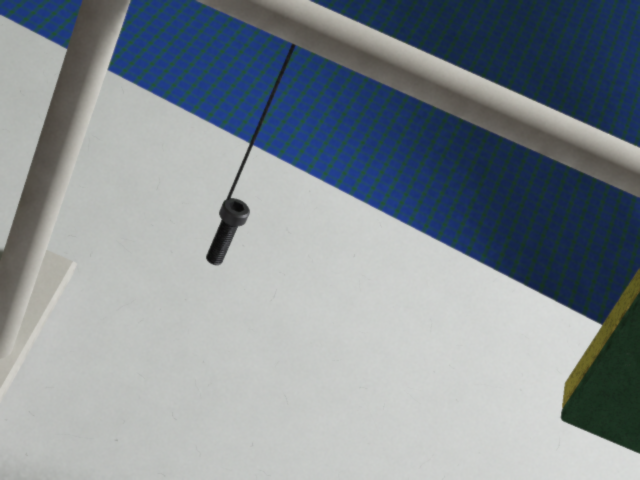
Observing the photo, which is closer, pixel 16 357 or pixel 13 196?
pixel 16 357

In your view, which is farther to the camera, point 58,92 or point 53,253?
point 53,253

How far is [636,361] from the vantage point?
0.649m

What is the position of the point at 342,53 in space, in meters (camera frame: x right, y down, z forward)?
(0.009, -0.072, 0.611)

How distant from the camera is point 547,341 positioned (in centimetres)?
92.8

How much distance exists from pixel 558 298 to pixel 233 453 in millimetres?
1611

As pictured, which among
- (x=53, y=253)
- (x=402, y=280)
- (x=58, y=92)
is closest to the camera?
(x=58, y=92)

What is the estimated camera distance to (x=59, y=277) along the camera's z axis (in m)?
0.804

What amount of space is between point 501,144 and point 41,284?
1.860 m

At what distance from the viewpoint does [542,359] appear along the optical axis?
2.999 feet

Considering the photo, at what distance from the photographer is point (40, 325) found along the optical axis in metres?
0.776

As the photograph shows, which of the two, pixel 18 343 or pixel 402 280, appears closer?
pixel 18 343

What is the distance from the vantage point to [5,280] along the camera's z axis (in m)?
0.717

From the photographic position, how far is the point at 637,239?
2.529 metres

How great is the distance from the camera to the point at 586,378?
2.167ft

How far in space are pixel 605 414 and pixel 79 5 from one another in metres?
1.905

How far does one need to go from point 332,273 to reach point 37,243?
0.242 metres

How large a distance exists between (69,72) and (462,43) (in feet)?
7.208

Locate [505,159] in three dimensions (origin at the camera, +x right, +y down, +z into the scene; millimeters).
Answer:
(302, -131, 2564)

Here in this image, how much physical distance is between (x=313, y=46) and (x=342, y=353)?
280 mm

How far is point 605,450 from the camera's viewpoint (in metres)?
0.875

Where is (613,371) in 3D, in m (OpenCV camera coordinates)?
(0.122, 0.055, 0.654)

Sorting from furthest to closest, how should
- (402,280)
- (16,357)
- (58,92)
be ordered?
(402,280) > (16,357) > (58,92)
